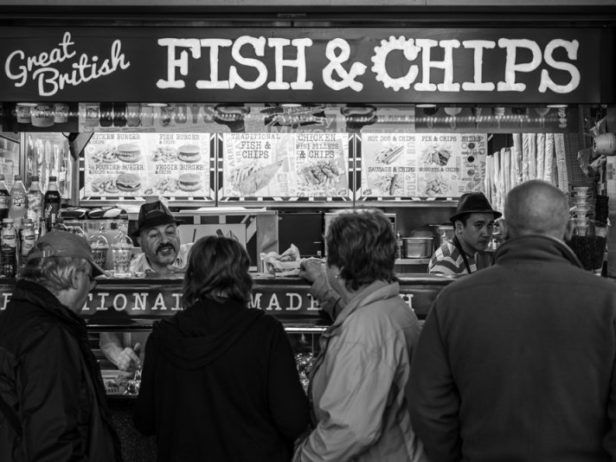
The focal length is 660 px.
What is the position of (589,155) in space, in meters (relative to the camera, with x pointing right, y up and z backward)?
(2.00, 0.54, -4.71)

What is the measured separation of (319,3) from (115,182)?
4.38 metres

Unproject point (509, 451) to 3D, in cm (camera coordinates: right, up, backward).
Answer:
(70, -77, -230)

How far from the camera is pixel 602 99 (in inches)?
167

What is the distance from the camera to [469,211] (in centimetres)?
547

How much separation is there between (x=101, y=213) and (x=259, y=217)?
64.7 inches

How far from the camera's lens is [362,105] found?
4.35 m

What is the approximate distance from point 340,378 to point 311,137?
549 centimetres

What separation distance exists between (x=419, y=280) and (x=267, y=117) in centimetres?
153

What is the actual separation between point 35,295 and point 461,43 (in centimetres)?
301

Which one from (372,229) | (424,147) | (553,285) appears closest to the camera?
(553,285)

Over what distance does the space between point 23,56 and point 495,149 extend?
215 inches

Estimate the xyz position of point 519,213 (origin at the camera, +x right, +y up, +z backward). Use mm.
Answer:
(773, 65, -2421)

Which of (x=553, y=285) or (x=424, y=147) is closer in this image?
(x=553, y=285)

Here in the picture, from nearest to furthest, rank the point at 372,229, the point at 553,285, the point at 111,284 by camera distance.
1. the point at 553,285
2. the point at 372,229
3. the point at 111,284

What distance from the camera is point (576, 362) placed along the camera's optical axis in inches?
88.4

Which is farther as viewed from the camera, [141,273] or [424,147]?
[424,147]

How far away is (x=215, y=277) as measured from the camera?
2727mm

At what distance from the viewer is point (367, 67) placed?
13.9 feet

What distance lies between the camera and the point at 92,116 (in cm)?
445

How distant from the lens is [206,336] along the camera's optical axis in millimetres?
2644

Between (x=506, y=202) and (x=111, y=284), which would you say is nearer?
(x=506, y=202)

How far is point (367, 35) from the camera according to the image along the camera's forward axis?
4241 millimetres
